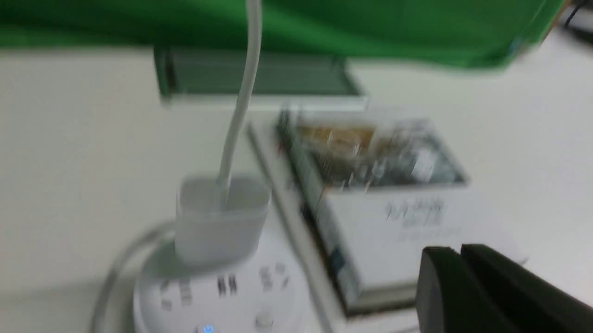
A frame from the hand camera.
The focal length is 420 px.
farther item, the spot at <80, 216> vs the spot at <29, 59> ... the spot at <29, 59>
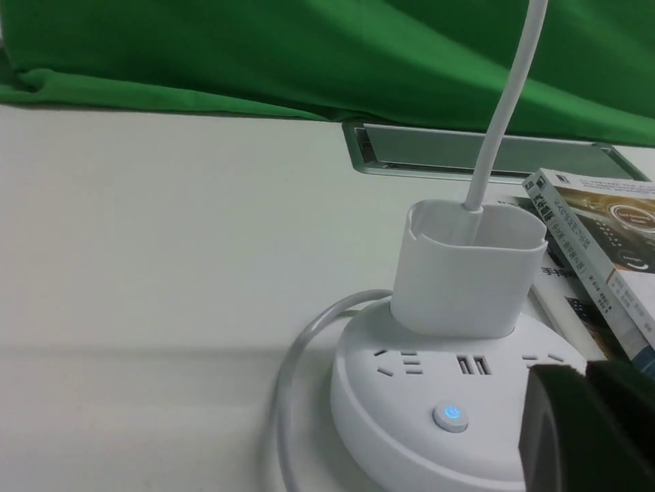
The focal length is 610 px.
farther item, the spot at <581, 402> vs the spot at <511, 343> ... the spot at <511, 343>
